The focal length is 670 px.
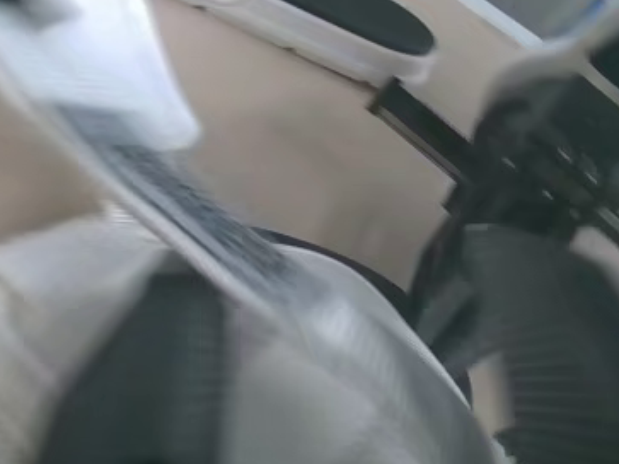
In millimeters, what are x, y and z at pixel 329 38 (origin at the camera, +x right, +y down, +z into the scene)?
(11, -100, 344)

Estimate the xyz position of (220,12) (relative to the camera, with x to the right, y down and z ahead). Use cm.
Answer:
(-4.4, -11.0, 33.2)

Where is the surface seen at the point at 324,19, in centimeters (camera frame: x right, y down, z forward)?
(0.8, -10.9, 34.0)

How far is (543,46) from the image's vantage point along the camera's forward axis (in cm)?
21.3

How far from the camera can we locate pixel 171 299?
0.262 ft

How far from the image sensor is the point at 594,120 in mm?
186

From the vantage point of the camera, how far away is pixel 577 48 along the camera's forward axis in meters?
0.19

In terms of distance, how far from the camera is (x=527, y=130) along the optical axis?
0.19 meters

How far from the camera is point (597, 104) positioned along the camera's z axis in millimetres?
186

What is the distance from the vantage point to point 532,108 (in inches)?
7.67

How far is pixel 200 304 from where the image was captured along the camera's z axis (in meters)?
0.08

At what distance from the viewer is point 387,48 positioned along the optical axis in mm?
352
